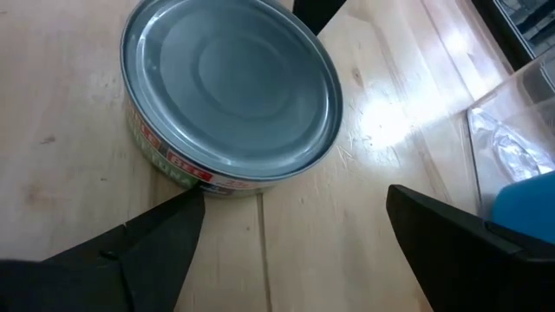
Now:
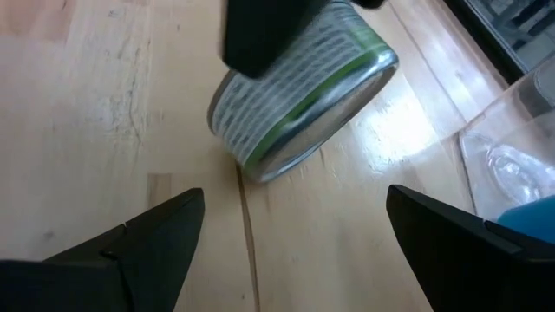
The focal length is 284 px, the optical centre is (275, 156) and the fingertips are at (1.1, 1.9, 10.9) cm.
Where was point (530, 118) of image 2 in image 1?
[531, 103]
